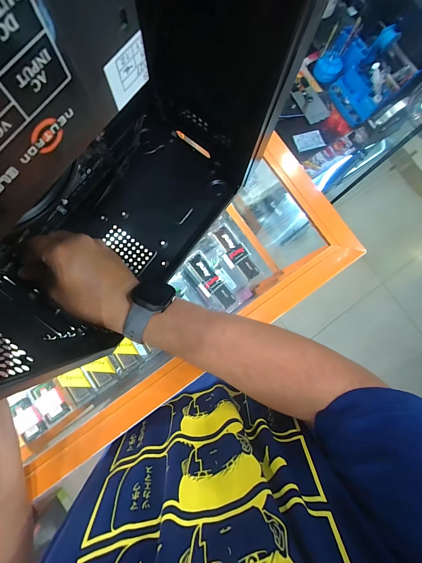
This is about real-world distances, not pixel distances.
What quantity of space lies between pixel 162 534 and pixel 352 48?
1.17m

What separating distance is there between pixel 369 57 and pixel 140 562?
3.756 ft

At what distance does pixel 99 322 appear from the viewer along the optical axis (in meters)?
0.27

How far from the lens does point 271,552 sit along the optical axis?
17.4 cm

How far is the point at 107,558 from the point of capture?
0.632 ft

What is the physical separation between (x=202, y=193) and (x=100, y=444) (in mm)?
324

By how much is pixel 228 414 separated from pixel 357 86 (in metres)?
0.99

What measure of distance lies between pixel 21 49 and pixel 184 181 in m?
0.31

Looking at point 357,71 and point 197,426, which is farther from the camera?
point 357,71

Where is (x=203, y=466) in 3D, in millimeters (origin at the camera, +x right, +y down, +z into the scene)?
(-7, 170, 254)

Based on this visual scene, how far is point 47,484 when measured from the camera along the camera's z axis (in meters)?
0.30

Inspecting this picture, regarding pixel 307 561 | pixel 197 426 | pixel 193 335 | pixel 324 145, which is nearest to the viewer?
pixel 307 561

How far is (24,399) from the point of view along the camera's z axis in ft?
1.81

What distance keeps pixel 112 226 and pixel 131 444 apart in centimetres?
25.4

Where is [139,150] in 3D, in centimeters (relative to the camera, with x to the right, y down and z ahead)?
(-9.8, -17.7, 37.4)

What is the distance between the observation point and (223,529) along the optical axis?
200 mm

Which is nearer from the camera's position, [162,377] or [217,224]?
[162,377]

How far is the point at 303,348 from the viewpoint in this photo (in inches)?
10.45

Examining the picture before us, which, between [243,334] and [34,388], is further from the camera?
[34,388]

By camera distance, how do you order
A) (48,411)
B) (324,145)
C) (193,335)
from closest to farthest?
(193,335) < (48,411) < (324,145)

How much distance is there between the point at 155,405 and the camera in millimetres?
326

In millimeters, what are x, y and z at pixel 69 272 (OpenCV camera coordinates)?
(-134, -9, 260)

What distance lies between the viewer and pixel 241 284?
0.61m
